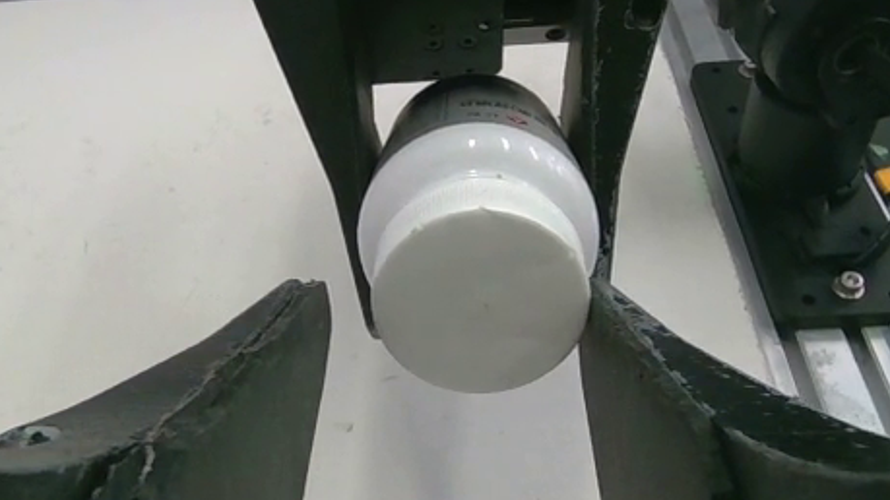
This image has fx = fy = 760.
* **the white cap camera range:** 13.3 centimetres
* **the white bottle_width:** 4.9 centimetres
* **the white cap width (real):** 3.8 centimetres
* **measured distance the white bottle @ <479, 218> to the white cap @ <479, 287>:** 1.3 centimetres
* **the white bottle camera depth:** 12.8 centimetres
